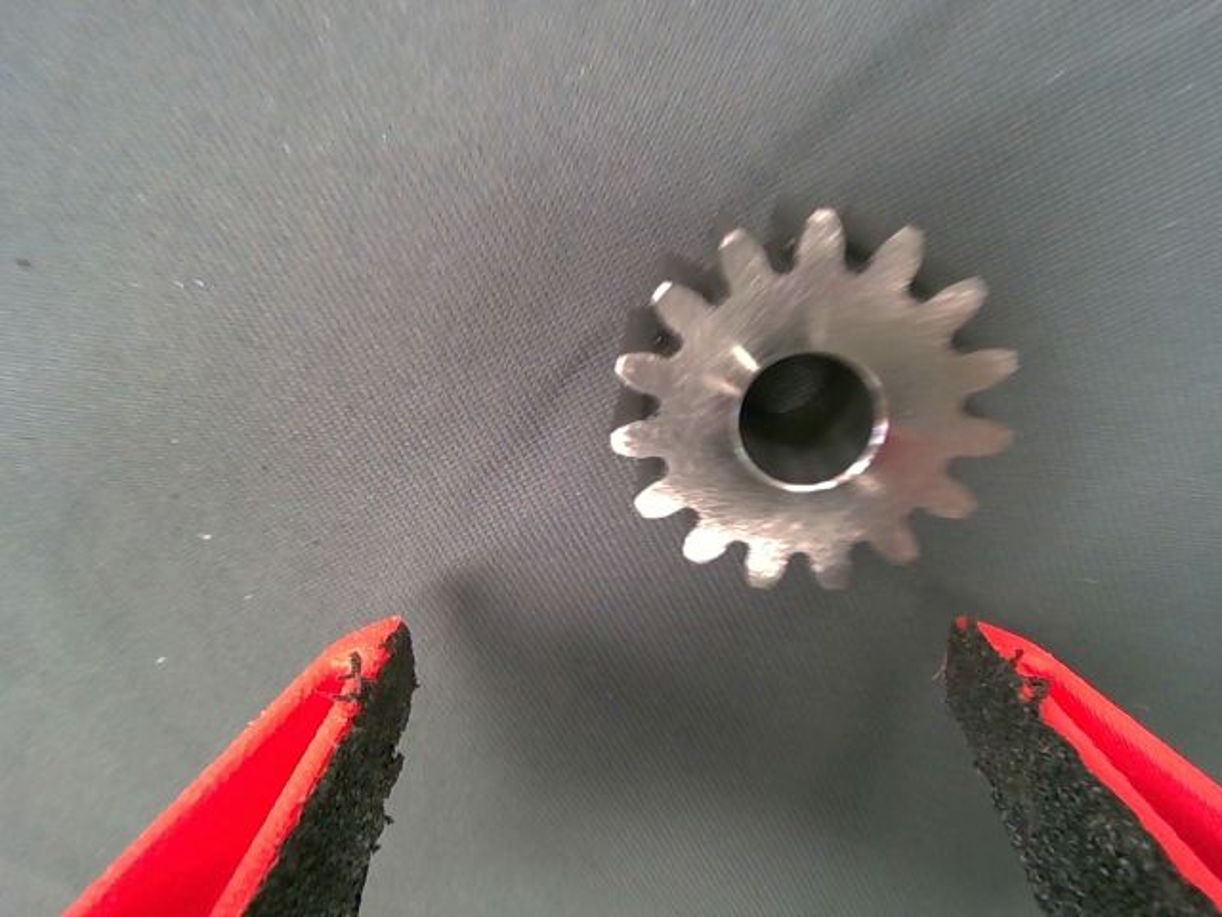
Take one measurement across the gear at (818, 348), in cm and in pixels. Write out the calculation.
Real size ≈ 3.8 cm
Opposite edges: (802, 554), (829, 211)
Size in pixels = √((829 − 802)² + (554 − 211)²) = 344 px
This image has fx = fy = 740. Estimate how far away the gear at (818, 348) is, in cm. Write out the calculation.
Distance = focal length × real size ÷ size in pixels = 740 × 3.8 ÷ 344 = 8.2 cm
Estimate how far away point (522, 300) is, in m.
0.099
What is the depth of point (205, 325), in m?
0.103
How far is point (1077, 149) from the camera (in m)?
0.088
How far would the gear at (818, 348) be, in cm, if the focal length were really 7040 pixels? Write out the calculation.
Distance = focal length × real size ÷ size in pixels = 7040 × 3.8 ÷ 344 = 77.8 cm
